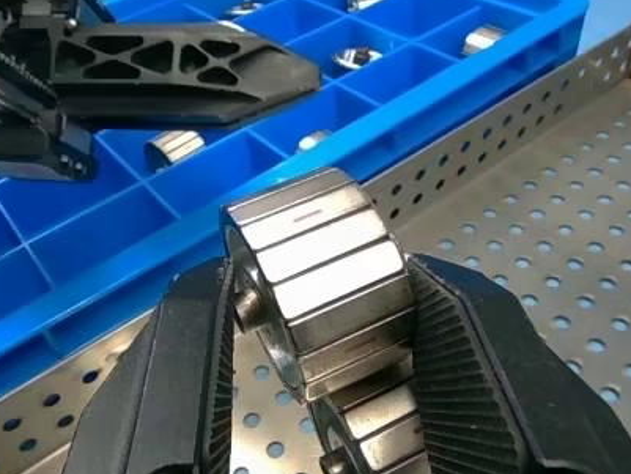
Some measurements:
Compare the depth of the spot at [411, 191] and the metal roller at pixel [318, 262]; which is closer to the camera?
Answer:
The metal roller at pixel [318, 262]
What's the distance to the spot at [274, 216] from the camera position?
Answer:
10.0 centimeters
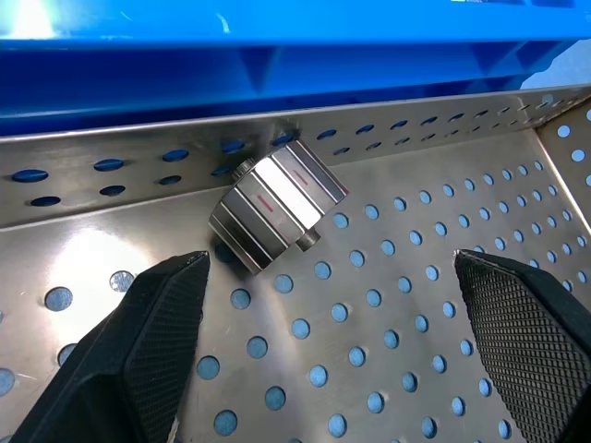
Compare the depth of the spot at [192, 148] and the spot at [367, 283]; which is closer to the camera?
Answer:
The spot at [192, 148]
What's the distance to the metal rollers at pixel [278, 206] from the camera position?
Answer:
10.6 centimeters
